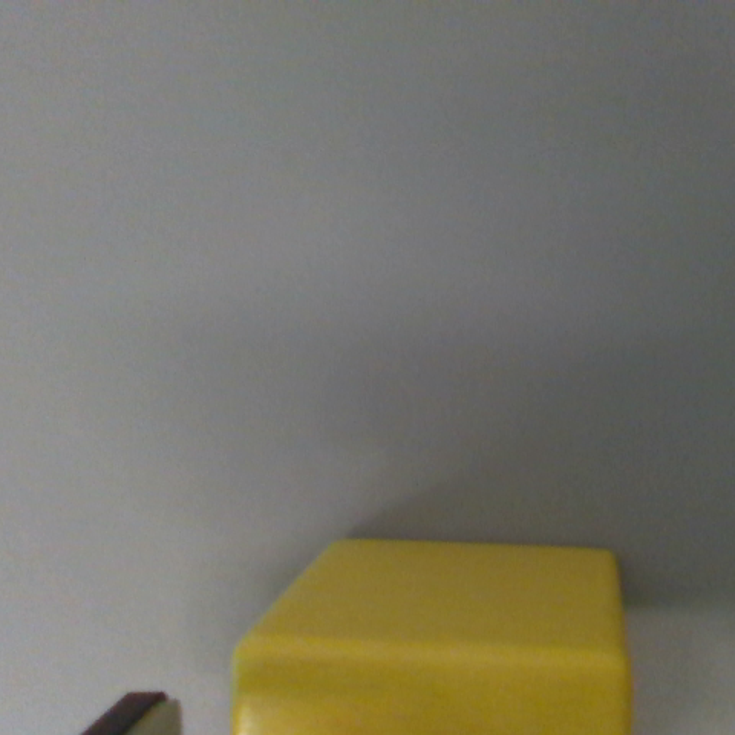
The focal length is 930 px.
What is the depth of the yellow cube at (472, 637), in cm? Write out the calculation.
Actual size ≈ 4.4 cm
Edges: (244, 637), (625, 637)
Apparent size = 625 - 244 = 381 px
Distance from the camera = focal length · actual size / apparent size = 930 · 4.4 / 381 = 10.7 cm
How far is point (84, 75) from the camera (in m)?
0.140
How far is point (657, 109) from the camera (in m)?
0.134
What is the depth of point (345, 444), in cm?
14.2
